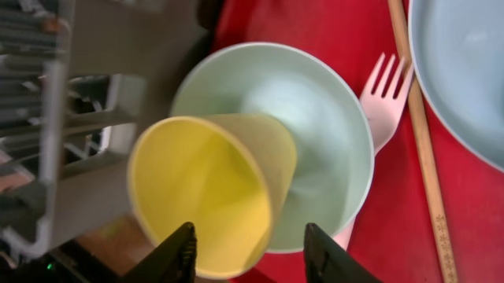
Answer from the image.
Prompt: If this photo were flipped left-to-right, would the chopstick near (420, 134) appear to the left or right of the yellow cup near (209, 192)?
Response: left

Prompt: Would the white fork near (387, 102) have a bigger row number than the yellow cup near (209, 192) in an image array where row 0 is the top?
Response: no

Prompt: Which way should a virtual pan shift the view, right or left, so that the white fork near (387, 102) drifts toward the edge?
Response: left

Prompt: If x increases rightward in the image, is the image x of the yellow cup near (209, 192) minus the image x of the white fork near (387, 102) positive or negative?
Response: negative

